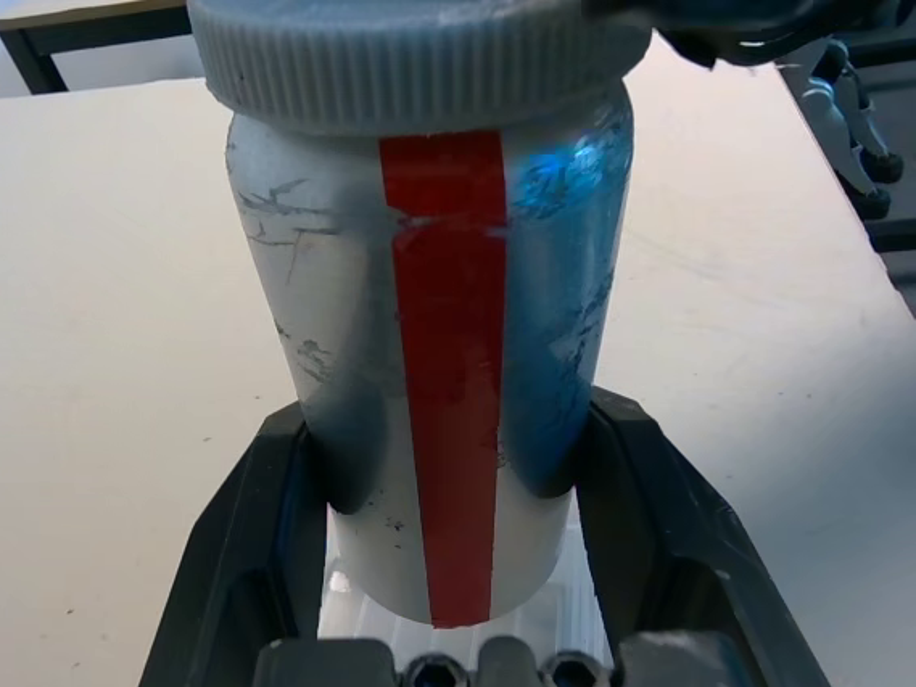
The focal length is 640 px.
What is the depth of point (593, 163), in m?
0.072
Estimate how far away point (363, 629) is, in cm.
19.9
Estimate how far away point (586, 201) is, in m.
0.074
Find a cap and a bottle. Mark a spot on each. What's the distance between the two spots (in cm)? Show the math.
Cap: at (380, 68), depth ≈ 6.2 cm
Bottle: at (427, 152), depth ≈ 6.7 cm
Gap across the image ≈ 0.8 cm
Depth gap = 6.7 - 6.2 = 0.5 cm
Total distance = √(gap across the image² + depth gap²) = √(0.8² + 0.5²) = 0.9 cm
